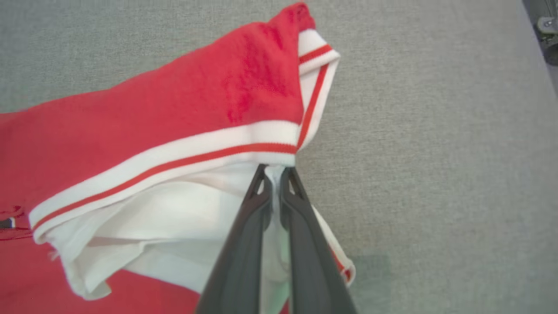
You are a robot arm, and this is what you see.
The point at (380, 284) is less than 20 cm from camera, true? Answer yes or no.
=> Yes
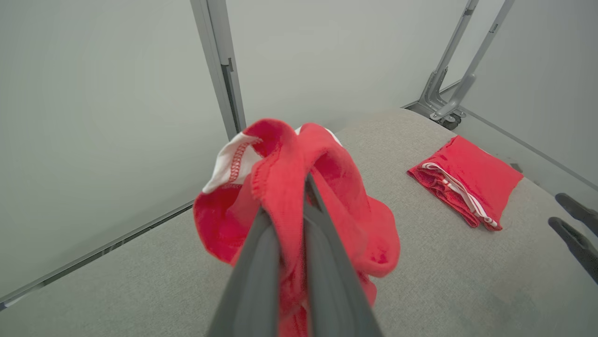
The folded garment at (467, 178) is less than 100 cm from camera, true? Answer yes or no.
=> Yes
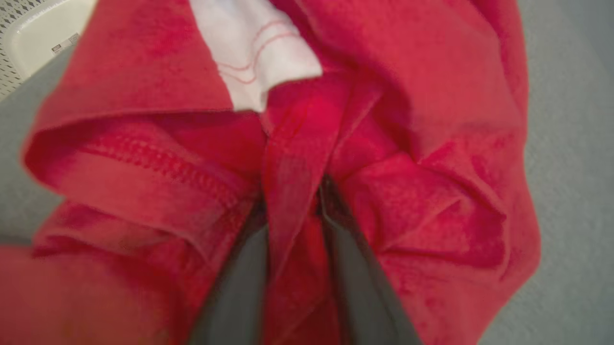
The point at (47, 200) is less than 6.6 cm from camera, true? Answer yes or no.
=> No
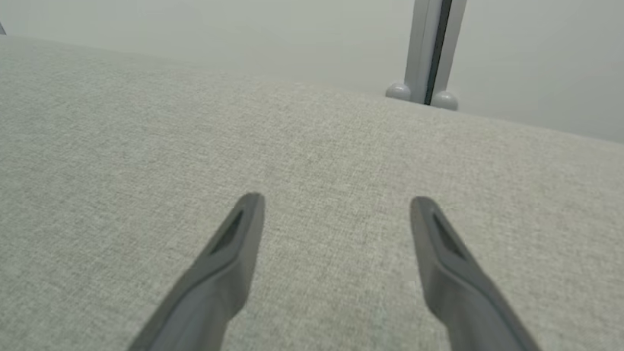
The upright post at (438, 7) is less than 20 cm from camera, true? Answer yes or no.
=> No
